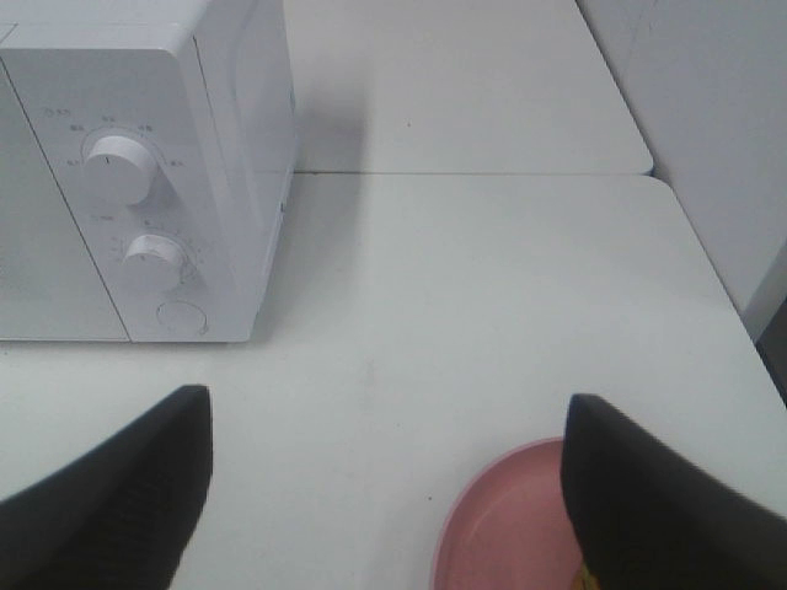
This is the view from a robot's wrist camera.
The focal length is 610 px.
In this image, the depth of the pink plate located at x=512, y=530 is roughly 15.1 inches.
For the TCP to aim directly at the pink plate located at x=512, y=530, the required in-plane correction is 3.0 inches to the right and 8.4 inches down.
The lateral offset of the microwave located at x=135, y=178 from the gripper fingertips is 5.4 inches to the left.
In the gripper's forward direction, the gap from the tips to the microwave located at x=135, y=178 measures 9.5 inches.
